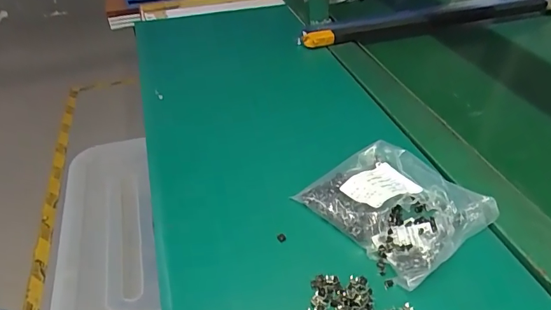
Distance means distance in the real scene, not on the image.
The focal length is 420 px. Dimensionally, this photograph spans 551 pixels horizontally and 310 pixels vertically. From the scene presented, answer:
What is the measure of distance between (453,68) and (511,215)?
546 millimetres

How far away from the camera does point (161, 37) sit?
886 mm

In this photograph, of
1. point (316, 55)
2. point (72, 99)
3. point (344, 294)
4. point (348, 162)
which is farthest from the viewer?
point (72, 99)

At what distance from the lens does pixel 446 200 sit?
1.285ft

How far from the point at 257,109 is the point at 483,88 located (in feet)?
1.68

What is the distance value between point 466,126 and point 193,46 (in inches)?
26.98

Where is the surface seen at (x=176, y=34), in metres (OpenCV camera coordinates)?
(-0.208, -0.254, 0.891)

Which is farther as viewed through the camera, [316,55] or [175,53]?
[175,53]

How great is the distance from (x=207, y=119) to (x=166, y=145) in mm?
132

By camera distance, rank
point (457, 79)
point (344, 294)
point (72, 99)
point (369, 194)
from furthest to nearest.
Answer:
1. point (72, 99)
2. point (457, 79)
3. point (369, 194)
4. point (344, 294)

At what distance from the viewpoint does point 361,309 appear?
1.079 ft

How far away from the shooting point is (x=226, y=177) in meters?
1.21

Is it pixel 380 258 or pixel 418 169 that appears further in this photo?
pixel 418 169

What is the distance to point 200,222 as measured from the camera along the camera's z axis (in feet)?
4.09

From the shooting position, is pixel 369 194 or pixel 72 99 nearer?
pixel 369 194

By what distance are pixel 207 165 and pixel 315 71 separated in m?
0.48

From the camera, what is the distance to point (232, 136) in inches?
43.45

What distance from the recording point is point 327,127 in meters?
0.91

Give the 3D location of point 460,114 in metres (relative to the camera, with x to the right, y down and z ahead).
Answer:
(0.440, -0.097, 1.004)

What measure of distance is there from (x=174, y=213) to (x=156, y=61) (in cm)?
47.3

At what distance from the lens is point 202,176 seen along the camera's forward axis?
120.5 cm

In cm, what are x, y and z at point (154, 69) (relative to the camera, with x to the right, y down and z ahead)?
(-28.6, -20.2, 99.8)

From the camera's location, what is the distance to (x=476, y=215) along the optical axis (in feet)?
1.29
